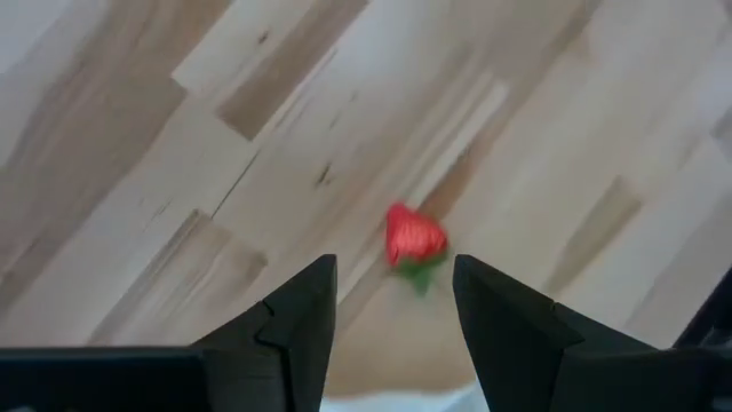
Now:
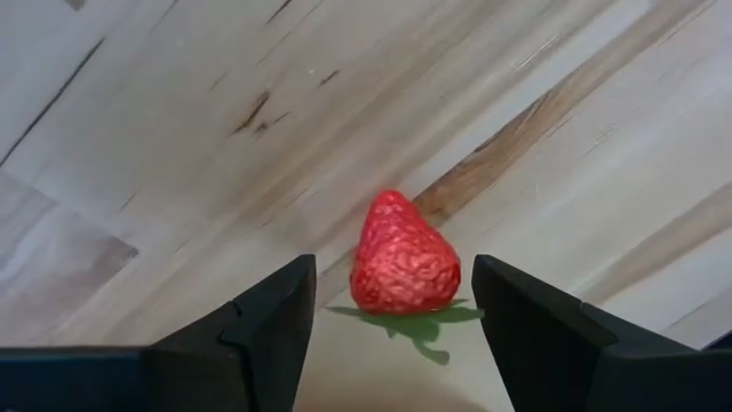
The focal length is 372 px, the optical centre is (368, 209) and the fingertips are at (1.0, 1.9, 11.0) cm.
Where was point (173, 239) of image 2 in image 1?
[286, 251]
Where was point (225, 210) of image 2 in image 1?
[313, 228]
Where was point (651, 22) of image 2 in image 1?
[514, 96]
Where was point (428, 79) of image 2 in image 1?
[410, 139]
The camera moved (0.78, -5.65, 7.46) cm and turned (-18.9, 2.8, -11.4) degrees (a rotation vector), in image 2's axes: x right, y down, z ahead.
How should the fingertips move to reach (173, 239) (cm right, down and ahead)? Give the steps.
In image 1: (286, 251)
Lens distortion: small
With the camera's turn undone = (286, 251) rotated by (18.9, -2.8, 11.4) degrees = (270, 107)
Disparity in y = 107 − 239 = -132 px
Pixels from centre = 107 − 209 = -102 px
Depth = (focal length × move down − pixels from centre × move ahead) ÷ disparity = (372 × (-5.65) − (-102) × 7.46) ÷ (-132) = (-2101.8 − (-760.92)) ÷ (-132) = -1340.88 ÷ (-132) = 10.2 cm
Right of the camera = (x − centre x) × depth ÷ focal length = (173 − 368) × 10.2 ÷ 372 = -5.3 cm
Down from the camera = (y − centre y) × depth ÷ focal length = (239 − 209) × 10.2 ÷ 372 = 0.8 cm
Offset = (right, down, depth) − fingertips = (-5.3, 0.8, 10.2) − (1.0, 1.9, 11.0) = (-6.3, -1.1, -0.8) cm
Between the fingers? no
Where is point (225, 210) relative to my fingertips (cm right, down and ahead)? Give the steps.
In image 1: (313, 228)
Lens distortion: small
With the camera's turn undone = (313, 228) rotated by (18.9, -2.8, 11.4) degrees = (301, 89)
Disparity in y = 89 − 210 = -121 px
Pixels from centre = 89 − 209 = -120 px
Depth = (focal length × move down − pixels from centre × move ahead) ÷ disparity = (372 × (-5.65) − (-120) × 7.46) ÷ (-121) = (-2101.8 − (-895.2)) ÷ (-121) = -1206.6 ÷ (-121) = 10.0 cm
Right of the camera = (x − centre x) × depth ÷ focal length = (225 − 368) × 10.0 ÷ 372 = -3.8 cm
Down from the camera = (y − centre y) × depth ÷ focal length = (210 − 209) × 10.0 ÷ 372 = 0.0 cm
Offset = (right, down, depth) − fingertips = (-3.8, 0.0, 10.0) − (1.0, 1.9, 11.0) = (-4.8, -1.9, -1.0) cm
Between the fingers? no
